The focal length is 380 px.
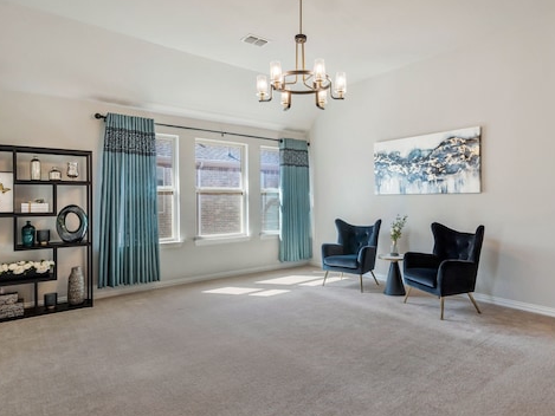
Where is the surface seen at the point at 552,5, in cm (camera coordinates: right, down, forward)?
(269, -199, 345)

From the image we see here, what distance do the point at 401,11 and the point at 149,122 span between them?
11.5ft

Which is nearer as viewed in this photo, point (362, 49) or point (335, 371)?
point (335, 371)

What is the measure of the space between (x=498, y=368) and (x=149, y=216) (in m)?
4.40

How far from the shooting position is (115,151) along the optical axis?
16.5 ft

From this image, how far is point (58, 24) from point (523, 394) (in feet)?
16.8

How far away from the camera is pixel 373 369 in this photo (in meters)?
2.72

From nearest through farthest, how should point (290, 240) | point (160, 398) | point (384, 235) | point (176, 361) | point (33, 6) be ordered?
point (160, 398) < point (176, 361) < point (33, 6) < point (384, 235) < point (290, 240)

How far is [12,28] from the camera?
3.89 meters

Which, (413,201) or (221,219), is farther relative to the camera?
(221,219)

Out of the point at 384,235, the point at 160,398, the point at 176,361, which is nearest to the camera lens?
the point at 160,398

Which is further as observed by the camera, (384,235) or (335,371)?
(384,235)

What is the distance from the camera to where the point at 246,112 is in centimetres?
613

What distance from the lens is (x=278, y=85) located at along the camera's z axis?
10.4 ft

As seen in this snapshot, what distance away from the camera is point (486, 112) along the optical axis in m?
4.26

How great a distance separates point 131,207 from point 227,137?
1.88m

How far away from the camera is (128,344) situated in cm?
340

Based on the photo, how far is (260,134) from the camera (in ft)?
21.4

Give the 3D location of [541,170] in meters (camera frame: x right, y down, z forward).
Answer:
(2.82, -0.40, 3.80)

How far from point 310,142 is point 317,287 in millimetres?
2856

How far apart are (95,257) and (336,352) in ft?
11.3

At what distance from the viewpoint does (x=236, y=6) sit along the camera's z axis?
3.55m

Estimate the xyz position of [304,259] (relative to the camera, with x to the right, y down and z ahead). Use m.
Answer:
(0.52, 0.95, 6.96)
